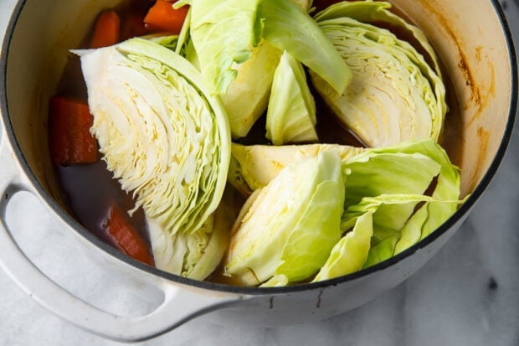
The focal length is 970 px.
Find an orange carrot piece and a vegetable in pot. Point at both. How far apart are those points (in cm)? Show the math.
Orange carrot piece: at (70, 132), depth ≈ 56.0 cm
Vegetable in pot: at (159, 132), depth ≈ 52.9 cm
Gap across the image ≈ 5.5 cm
Depth gap = 56.0 - 52.9 = 3.1 cm
Straight-line distance = √(gap across the image² + depth gap²) = √(5.5² + 3.1²) = 6.3 cm
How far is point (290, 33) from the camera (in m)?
0.529
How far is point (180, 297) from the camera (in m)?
0.440
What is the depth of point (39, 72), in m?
0.567
